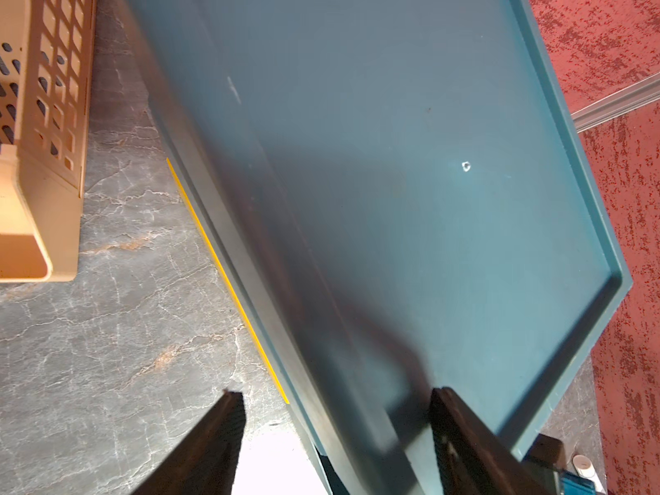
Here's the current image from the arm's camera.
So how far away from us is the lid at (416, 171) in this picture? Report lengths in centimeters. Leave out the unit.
10.5

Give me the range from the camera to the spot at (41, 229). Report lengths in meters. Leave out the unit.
0.182

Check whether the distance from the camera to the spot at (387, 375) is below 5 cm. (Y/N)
N

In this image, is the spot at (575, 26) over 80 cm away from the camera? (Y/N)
N

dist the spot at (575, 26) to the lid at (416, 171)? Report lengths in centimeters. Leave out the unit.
50.1

